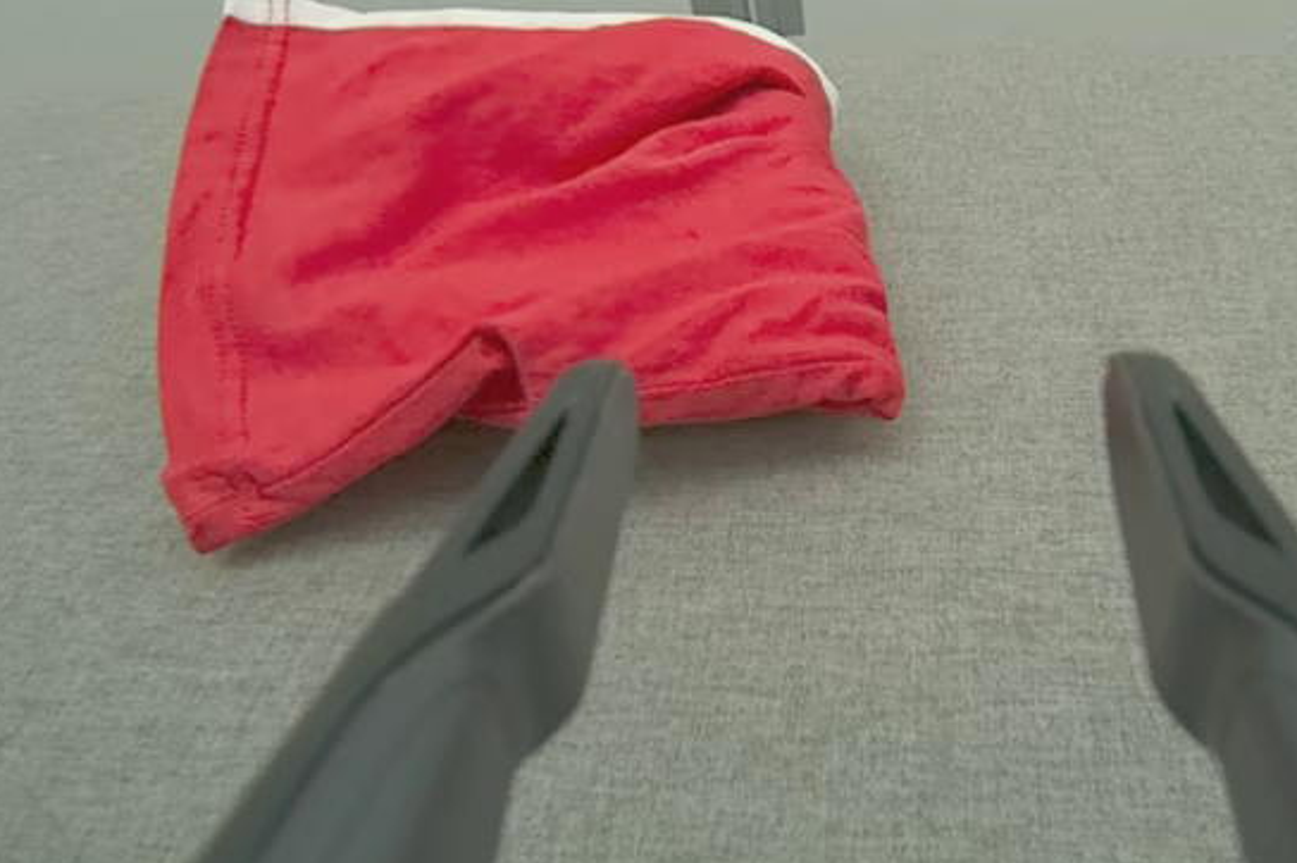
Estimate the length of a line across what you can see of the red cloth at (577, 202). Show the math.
Physical size ≈ 16.1 cm
Edge pixels: (163, 283), (830, 153)
Size in pixels = √((830 − 163)² + (283 − 153)²) = 680 px
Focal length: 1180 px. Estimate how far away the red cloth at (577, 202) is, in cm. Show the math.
Depth = focal length × physical size ÷ size in pixels = 1180 × 16.1 ÷ 680 = 27.9 cm
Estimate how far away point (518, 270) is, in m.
0.273
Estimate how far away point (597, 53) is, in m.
0.312
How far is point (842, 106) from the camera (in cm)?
39.7
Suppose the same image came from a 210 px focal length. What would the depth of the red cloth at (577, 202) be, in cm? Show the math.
Depth = focal length × physical size ÷ size in pixels = 210 × 16.1 ÷ 680 = 5.0 cm
